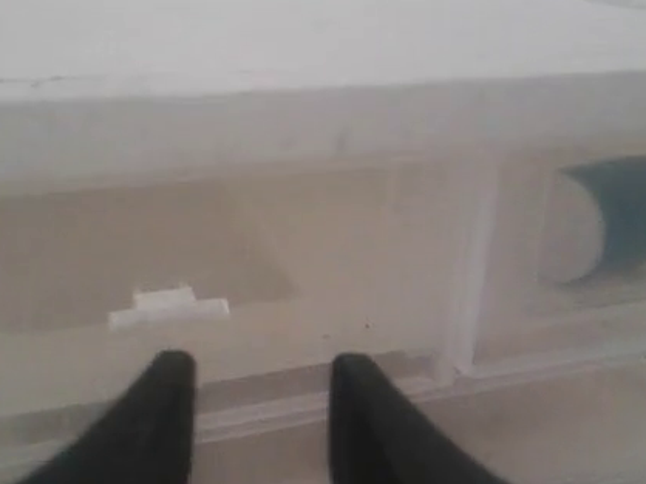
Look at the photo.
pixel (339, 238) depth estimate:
0.216m.
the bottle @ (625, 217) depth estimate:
0.249m.
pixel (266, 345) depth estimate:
0.220m.
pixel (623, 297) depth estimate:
0.263m.
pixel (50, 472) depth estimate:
0.082m.
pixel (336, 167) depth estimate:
0.187m.
